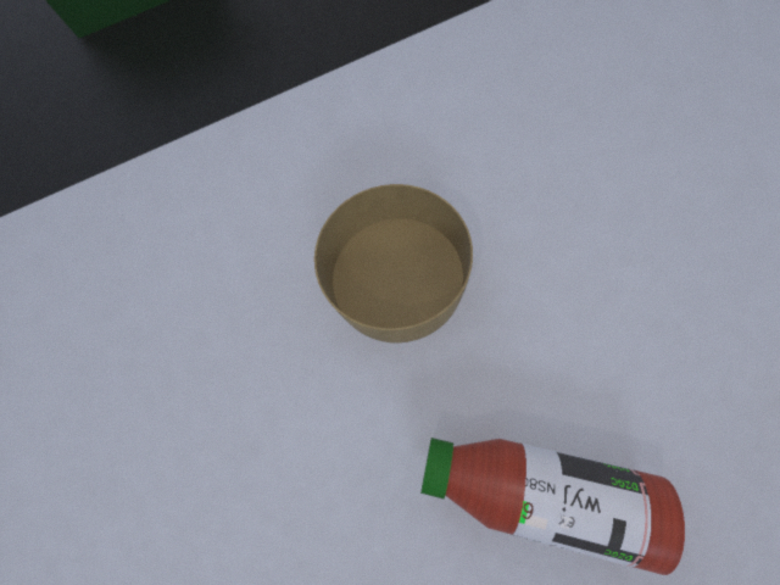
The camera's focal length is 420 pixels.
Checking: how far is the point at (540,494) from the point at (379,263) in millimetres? about 173 mm
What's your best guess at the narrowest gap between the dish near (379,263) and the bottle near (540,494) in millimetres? about 61 mm
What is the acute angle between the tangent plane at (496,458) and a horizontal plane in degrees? about 40°
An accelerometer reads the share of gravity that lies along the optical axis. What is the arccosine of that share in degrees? about 20°
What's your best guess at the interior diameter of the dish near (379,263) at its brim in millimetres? about 96 mm
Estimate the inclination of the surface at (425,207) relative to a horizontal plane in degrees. about 87°
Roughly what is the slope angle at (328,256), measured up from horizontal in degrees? about 87°
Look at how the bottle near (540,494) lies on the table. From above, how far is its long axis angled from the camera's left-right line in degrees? about 13°
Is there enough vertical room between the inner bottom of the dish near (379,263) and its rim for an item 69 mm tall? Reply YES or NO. NO
